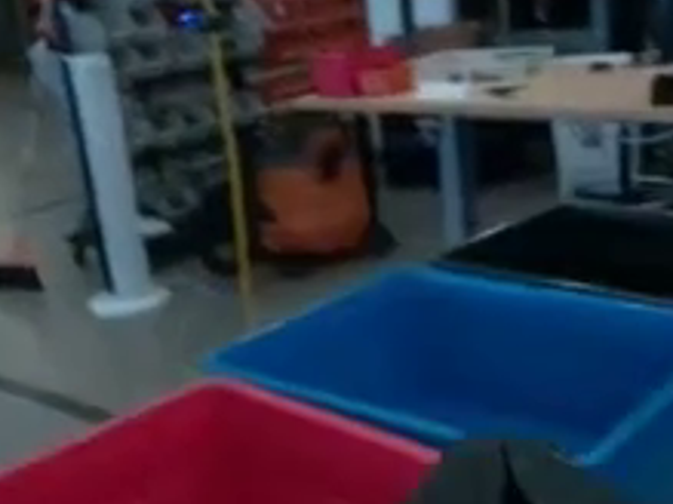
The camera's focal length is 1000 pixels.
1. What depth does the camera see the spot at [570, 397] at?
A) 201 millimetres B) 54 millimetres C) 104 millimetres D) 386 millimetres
D
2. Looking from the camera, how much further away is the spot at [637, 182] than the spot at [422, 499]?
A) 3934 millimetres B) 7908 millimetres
A
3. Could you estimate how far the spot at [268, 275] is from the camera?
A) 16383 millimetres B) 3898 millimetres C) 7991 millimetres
B
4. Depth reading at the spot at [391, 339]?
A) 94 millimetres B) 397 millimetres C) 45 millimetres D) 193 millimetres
B
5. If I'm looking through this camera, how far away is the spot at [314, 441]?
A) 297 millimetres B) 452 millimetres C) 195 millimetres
A
